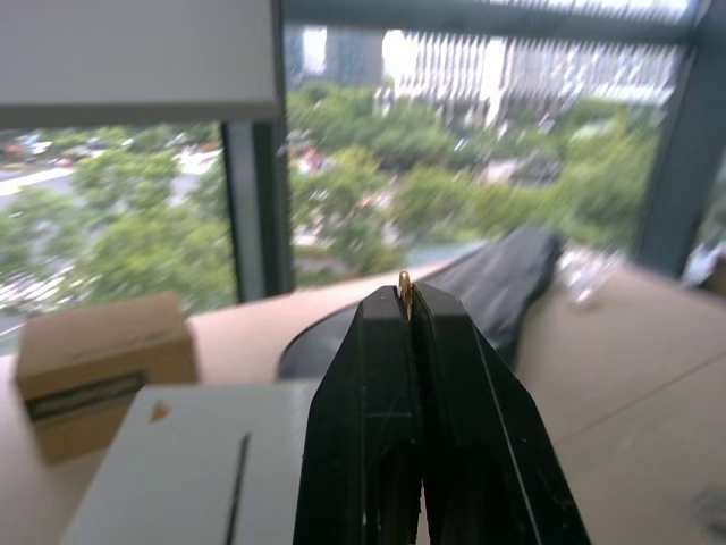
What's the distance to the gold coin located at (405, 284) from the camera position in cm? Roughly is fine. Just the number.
10
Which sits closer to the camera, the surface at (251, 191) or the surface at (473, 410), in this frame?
surface at (473, 410)
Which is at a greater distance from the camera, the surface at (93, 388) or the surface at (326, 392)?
surface at (93, 388)
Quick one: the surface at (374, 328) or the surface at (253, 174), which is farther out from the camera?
surface at (253, 174)
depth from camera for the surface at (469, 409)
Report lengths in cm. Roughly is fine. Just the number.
6
